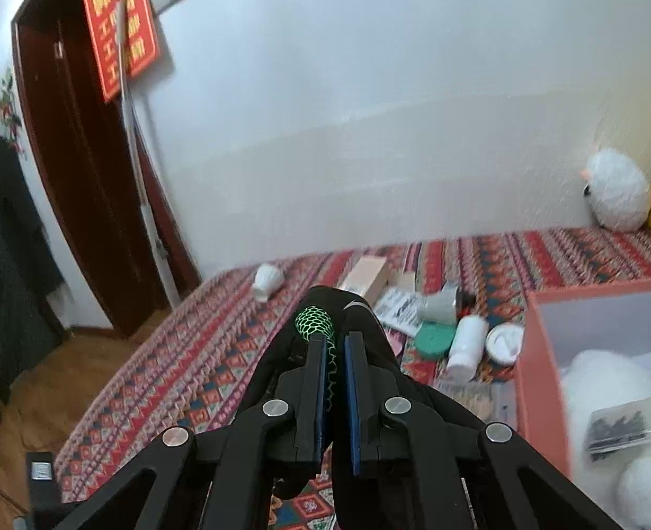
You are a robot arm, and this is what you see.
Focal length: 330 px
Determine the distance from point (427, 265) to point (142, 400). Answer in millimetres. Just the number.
616

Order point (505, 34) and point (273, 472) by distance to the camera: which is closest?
point (273, 472)

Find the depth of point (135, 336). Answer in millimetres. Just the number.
1716

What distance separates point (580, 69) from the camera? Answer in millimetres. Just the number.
461

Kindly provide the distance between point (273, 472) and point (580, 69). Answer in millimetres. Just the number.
852

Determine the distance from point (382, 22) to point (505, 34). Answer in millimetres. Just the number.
276

